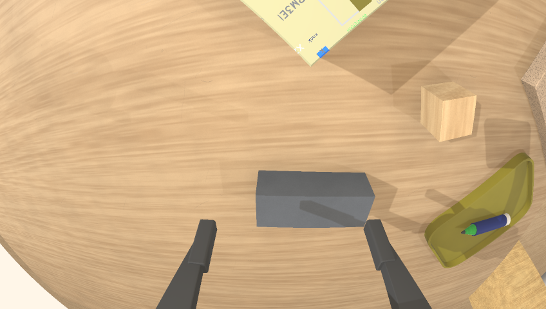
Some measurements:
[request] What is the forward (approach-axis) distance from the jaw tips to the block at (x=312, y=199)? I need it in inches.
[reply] 1.8 in.
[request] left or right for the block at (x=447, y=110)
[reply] Right.
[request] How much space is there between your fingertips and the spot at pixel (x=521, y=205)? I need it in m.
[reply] 0.363 m.
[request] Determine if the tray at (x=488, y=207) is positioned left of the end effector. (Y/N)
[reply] N.
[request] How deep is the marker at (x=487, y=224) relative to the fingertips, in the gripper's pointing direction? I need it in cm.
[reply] 5.7 cm.
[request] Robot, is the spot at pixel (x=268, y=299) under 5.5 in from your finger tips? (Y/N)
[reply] N.
